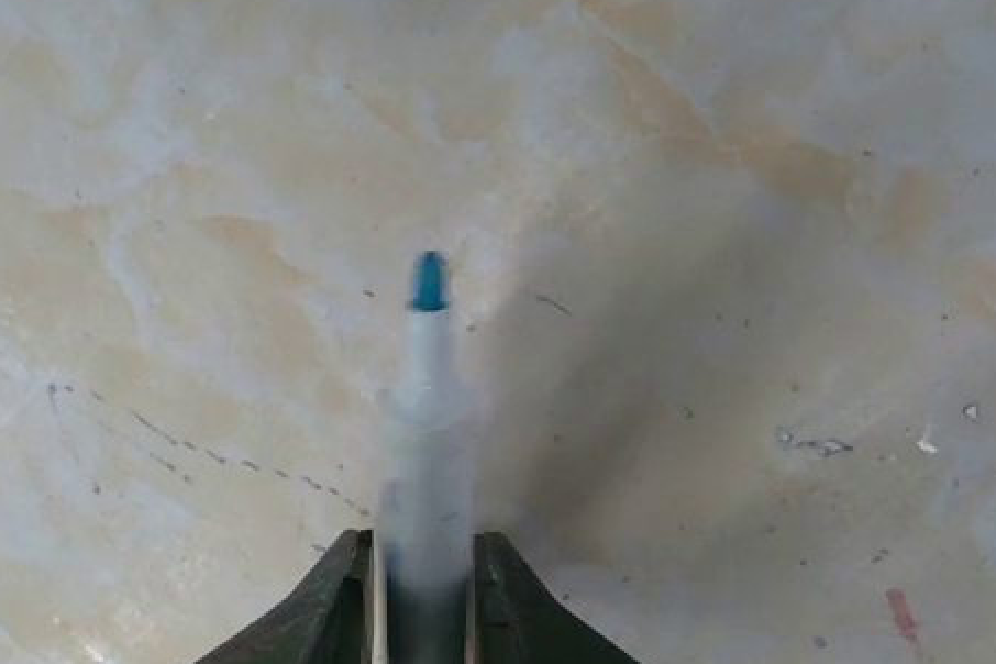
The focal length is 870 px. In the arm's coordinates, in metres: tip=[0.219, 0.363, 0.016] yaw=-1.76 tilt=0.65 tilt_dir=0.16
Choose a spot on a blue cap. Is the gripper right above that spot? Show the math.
Blue cap: at (427, 286)
Spot straight below the gripper: (426, 548)
Error right in the picture ≈ 0.000 m
Error up in the picture ≈ 0.045 m
Picture right, in the arm's axes = (cos(yaw), sin(yaw)) = (cos(-1.76), sin(-1.76)) = (-0.188, -0.982)
Picture up, in the arm's axes = (-sin(yaw), cos(yaw)) = (0.982, -0.188)
Move = error right * picture right + error up * picture up = 0.000 * (-0.188, -0.982) + 0.045 * (0.982, -0.188) = (0.044, -0.008) m
Goal = tip + move = (0.219, 0.363) + (0.044, -0.008) = (0.263, 0.355) m
Length of the move = sqrt(0.044^2 + (-0.008)^2) = 0.045 m
Lined up (within 0.02 m)? 0.045 >= 0.02, so no
